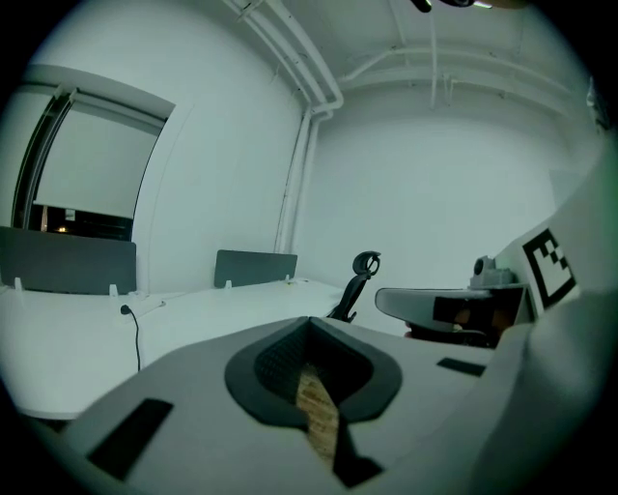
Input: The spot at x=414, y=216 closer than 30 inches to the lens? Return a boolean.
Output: false
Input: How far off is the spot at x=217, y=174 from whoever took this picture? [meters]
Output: 0.782 meters from the camera.
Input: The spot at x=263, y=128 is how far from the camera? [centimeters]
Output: 98.0 centimeters.
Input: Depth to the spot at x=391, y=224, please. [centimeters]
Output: Roughly 124.6 centimeters from the viewpoint.
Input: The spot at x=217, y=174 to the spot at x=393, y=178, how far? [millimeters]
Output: 1488 millimeters or so.
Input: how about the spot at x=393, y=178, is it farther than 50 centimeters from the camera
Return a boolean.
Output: true
